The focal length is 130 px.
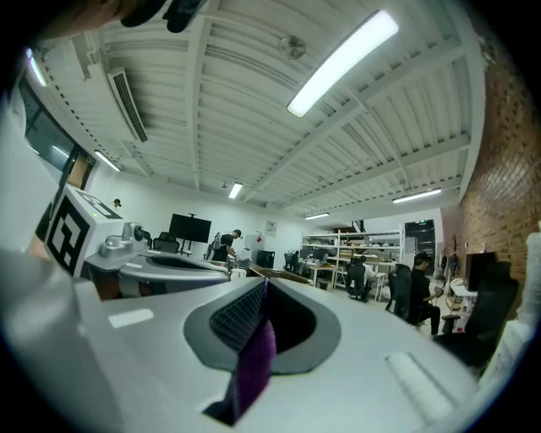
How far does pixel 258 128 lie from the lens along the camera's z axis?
6.972ft

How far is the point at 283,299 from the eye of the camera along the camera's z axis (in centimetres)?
8.4
